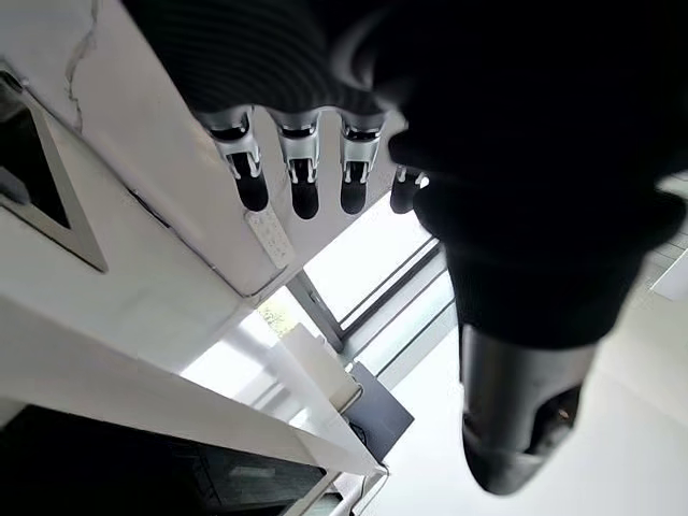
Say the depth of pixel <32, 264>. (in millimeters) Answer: 144 millimeters
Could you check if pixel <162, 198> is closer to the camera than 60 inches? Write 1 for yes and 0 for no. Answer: 1
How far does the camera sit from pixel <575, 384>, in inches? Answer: 2.8 inches
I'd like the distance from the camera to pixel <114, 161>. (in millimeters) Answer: 601 millimeters
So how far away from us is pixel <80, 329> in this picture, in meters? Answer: 0.148 meters
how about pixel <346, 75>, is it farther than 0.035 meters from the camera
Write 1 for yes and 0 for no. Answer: 1
